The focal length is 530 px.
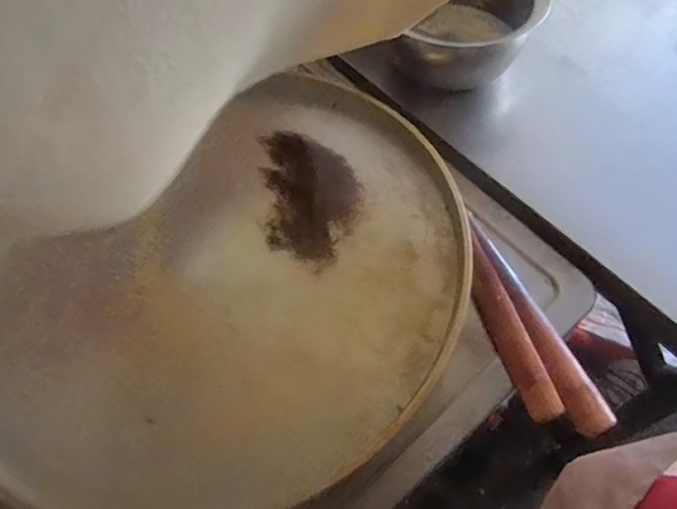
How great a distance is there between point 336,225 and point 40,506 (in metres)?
0.38

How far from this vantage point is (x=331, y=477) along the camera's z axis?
49.1 centimetres

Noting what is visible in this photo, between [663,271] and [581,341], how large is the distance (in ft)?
1.42

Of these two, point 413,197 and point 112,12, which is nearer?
point 112,12

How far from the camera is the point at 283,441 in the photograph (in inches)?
20.19

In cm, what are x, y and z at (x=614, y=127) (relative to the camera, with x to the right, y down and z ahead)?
(41.5, -18.9, 74.1)

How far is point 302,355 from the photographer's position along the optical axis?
56.2cm

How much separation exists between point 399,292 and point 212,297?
0.20 meters

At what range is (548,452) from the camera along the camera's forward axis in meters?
1.27

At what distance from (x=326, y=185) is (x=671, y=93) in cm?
56.9

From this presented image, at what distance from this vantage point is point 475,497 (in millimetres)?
1257

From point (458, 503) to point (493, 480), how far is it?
101mm

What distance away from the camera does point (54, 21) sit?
1.535 ft

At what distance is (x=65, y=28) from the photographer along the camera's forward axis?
475mm

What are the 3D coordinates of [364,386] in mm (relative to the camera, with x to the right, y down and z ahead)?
(29, 131, 538)

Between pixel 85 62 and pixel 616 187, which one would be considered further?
pixel 616 187

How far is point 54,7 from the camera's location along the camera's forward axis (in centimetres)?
46.5

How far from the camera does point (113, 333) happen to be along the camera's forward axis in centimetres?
59.9

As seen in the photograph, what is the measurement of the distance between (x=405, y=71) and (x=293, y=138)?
213 millimetres

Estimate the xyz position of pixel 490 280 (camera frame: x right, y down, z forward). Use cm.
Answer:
(18.7, 3.2, 62.8)

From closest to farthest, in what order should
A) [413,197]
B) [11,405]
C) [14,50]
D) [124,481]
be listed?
1. [14,50]
2. [124,481]
3. [11,405]
4. [413,197]

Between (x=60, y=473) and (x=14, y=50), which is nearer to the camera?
(x=14, y=50)

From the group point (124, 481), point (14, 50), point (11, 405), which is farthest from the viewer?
point (11, 405)
